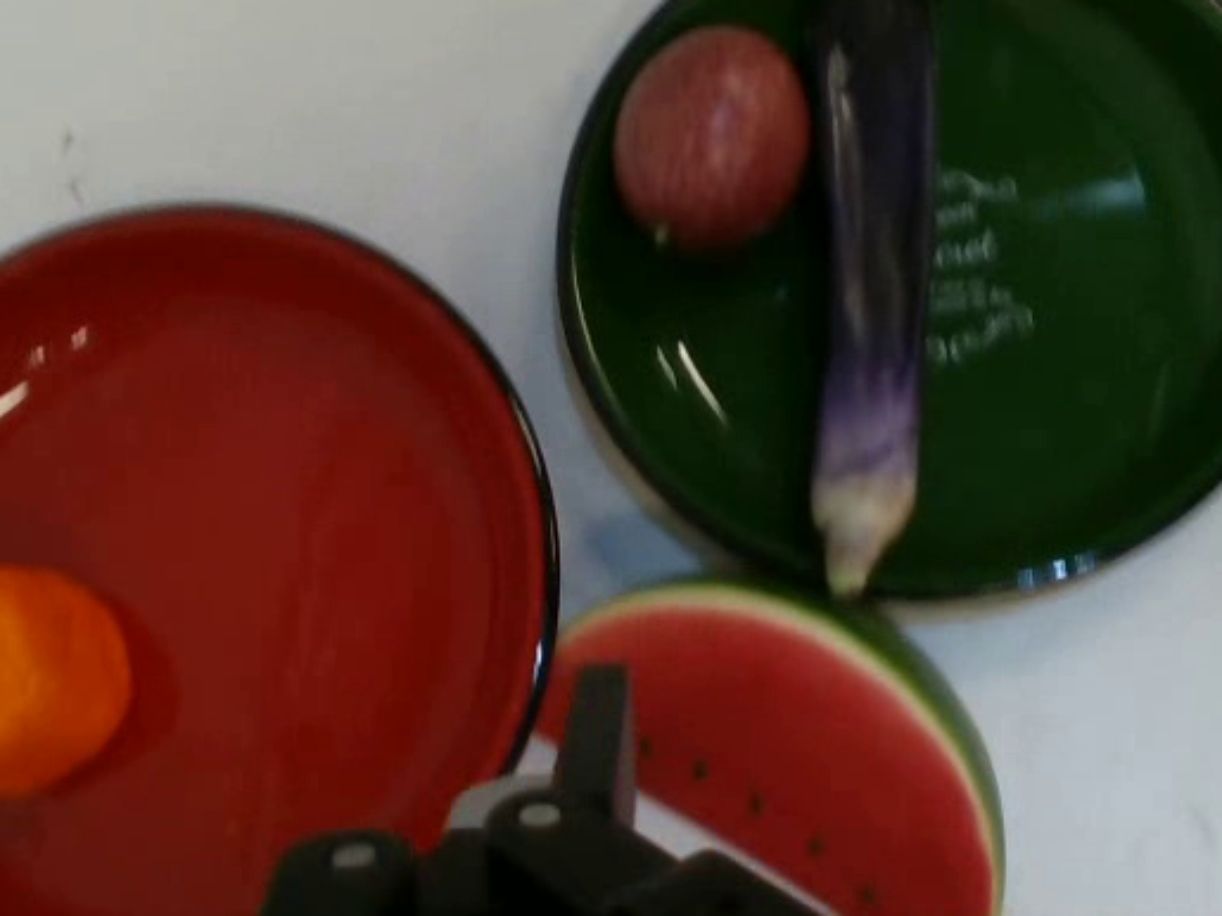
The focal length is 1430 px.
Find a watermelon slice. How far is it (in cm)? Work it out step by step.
Location: (798, 736)
Edge pixels: (603, 607), (1002, 856)
Size in the image = sqrt((1002 - 603)^2 + (856 - 607)^2) = 470 px
Physical size: about 12.4 cm
Depth = focal length * physical size / size in the image = 1430 * 12.4 / 470 = 37.7 cm
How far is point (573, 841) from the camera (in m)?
0.124
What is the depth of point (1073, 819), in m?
0.408
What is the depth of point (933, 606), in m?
0.428
